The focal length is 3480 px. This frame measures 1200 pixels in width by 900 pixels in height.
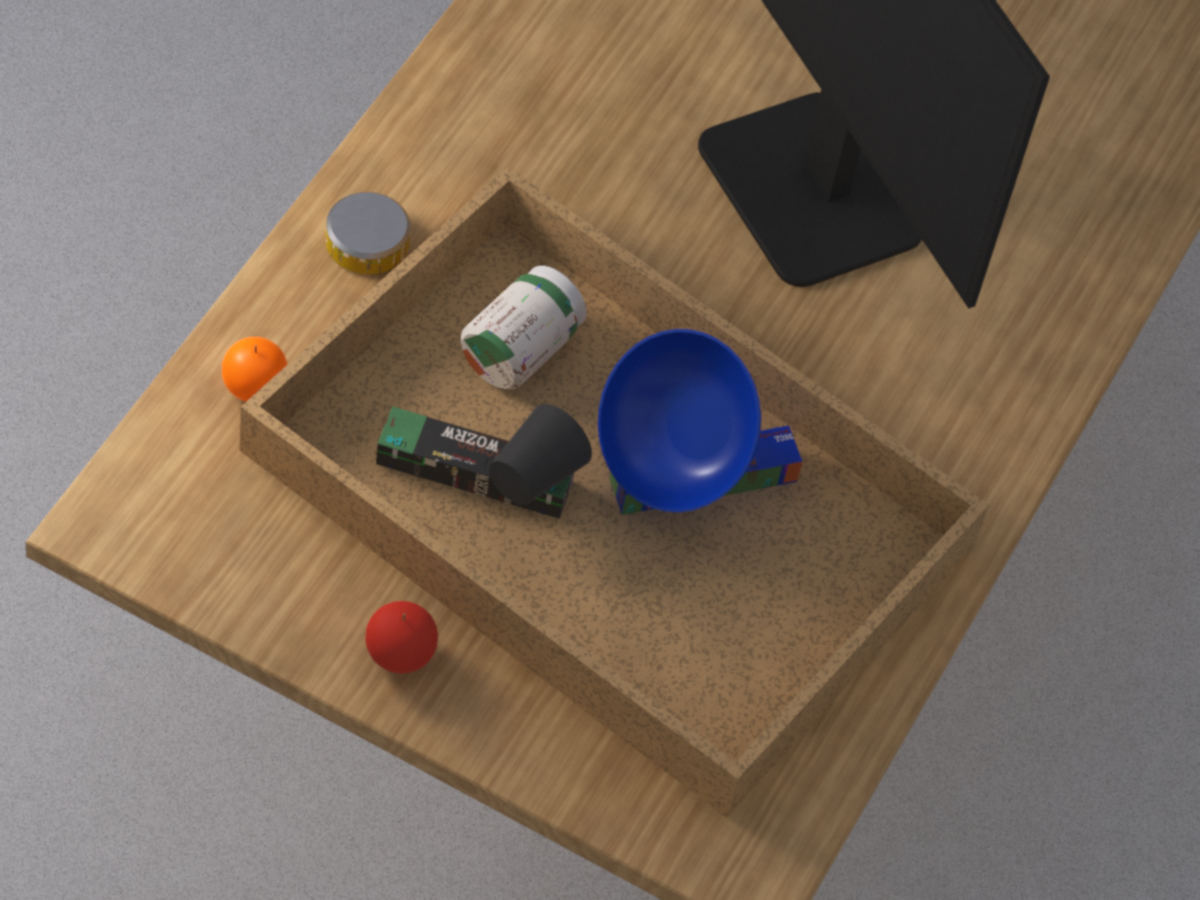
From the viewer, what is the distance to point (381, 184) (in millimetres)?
3576

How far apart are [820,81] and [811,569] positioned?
19.97 inches

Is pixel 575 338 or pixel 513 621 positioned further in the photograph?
pixel 575 338

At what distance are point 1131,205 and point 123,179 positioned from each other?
139.9 centimetres

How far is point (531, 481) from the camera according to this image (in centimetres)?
327.4

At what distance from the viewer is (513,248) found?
354.3 cm

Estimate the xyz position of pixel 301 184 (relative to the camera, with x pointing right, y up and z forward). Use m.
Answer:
(-0.382, 0.340, 4.457)

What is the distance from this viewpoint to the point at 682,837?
319.0cm

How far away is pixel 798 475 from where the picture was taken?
340.8cm

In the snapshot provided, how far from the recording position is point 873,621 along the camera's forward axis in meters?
3.253

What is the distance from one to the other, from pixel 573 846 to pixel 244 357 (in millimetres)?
581

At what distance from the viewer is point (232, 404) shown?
3.405 metres

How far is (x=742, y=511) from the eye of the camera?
3.393 metres

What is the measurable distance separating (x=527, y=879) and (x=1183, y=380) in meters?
1.117

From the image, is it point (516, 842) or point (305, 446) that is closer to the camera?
point (305, 446)

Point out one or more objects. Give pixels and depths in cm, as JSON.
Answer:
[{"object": "cup", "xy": [540, 455], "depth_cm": 328.0}, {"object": "can", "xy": [367, 233], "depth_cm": 349.5}]

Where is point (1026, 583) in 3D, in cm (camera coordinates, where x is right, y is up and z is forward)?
(51.8, -16.2, 423.1)

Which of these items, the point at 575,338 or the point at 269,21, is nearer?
the point at 575,338
